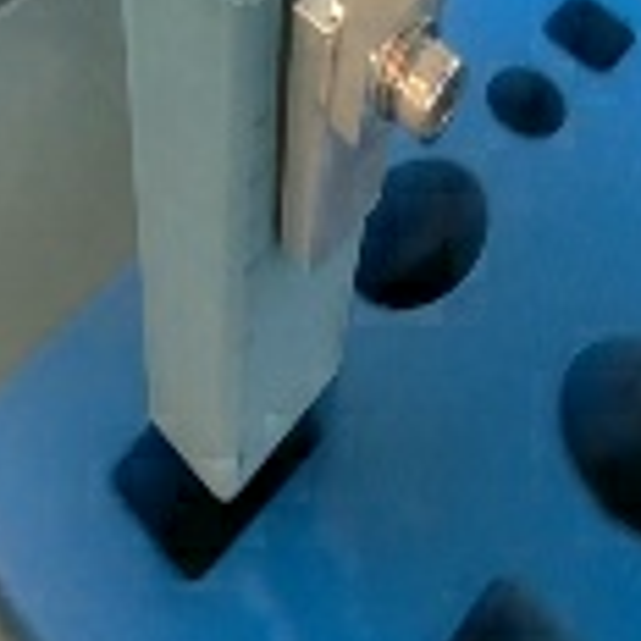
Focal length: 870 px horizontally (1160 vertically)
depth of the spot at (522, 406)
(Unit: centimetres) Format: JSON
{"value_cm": 20.6}
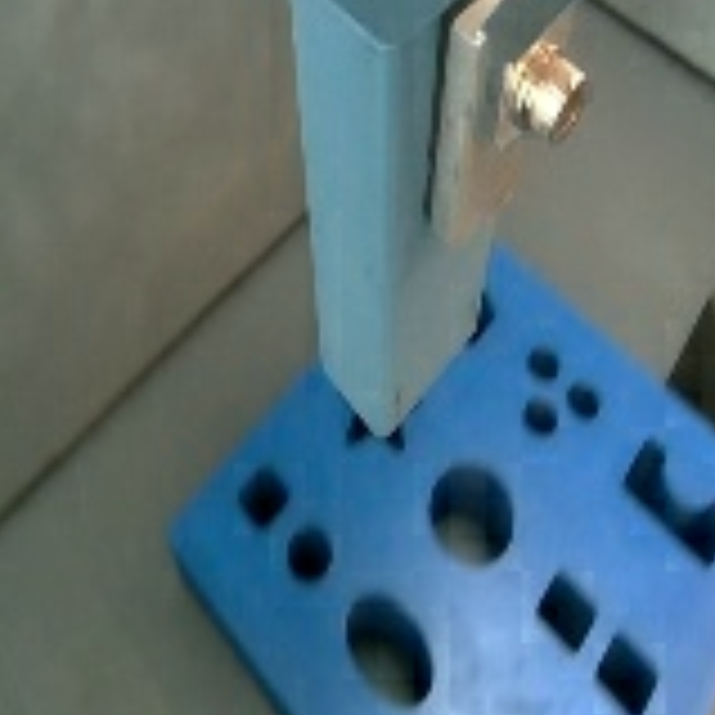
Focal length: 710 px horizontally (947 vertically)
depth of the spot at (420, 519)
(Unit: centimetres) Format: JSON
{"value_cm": 35.8}
